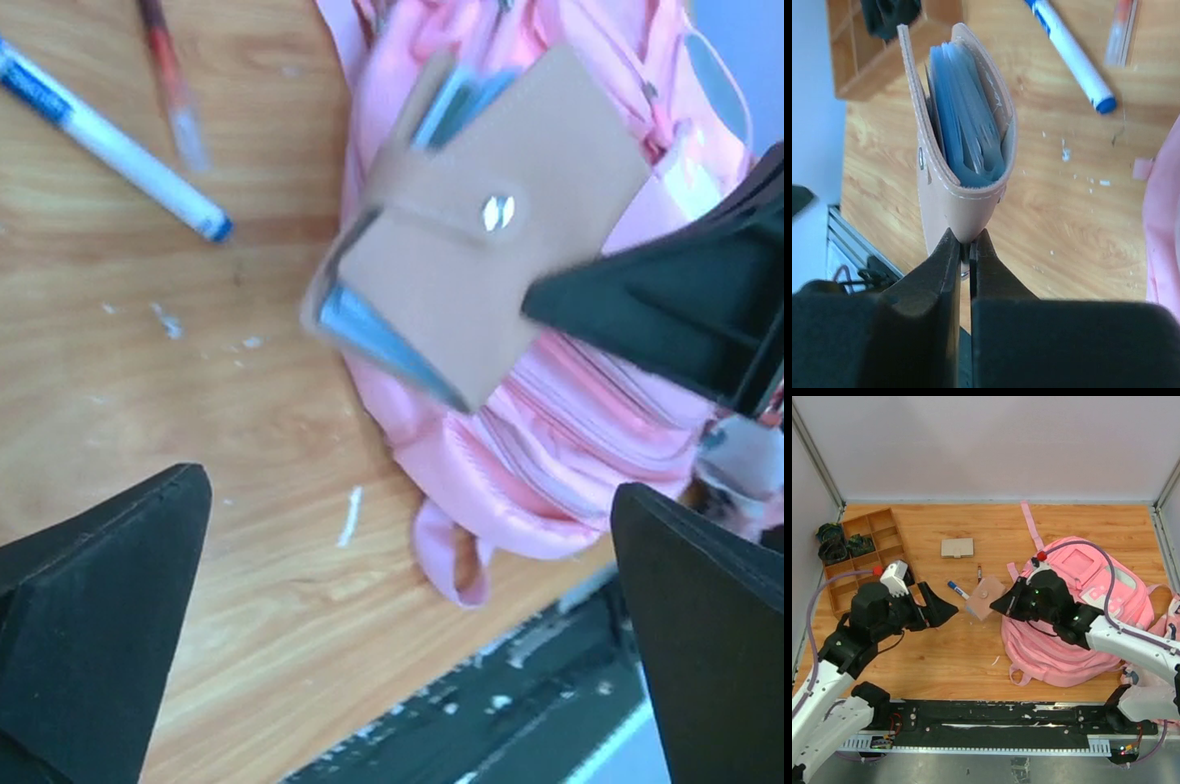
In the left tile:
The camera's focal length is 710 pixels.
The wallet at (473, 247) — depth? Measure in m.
about 0.227 m
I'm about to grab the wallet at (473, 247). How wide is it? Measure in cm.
about 7.6 cm
